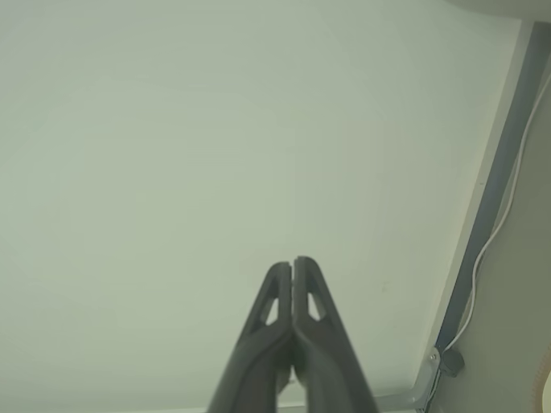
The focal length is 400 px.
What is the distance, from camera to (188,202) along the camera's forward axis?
767mm

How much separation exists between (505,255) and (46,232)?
36.22 inches

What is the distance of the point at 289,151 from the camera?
0.739 m

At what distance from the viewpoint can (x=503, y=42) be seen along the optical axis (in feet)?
2.255

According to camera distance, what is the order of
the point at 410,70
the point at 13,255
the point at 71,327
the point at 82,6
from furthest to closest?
the point at 71,327 → the point at 13,255 → the point at 410,70 → the point at 82,6

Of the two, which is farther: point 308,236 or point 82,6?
point 308,236

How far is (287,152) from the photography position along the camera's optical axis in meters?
0.740

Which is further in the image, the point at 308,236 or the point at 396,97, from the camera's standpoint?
the point at 308,236

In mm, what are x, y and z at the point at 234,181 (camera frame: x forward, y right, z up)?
(757, -82, 47)

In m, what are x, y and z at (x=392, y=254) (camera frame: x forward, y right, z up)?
(0.871, 0.256, -0.106)

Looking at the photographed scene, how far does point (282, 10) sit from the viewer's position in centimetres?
63.4

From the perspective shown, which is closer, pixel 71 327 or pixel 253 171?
pixel 253 171

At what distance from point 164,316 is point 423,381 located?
0.697m

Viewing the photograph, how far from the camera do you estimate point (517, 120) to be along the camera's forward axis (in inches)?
29.22

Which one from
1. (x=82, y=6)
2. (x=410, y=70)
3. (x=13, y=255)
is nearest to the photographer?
(x=82, y=6)

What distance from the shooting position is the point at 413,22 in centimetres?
66.0

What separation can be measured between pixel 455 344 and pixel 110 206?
886mm

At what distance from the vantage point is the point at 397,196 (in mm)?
804

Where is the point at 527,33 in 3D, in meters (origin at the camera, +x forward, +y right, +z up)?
(0.677, 0.431, 0.299)

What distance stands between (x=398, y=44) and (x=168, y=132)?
1.372 feet

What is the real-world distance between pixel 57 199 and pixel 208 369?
534mm

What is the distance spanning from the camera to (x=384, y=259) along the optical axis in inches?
34.47

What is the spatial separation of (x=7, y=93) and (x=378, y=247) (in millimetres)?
736
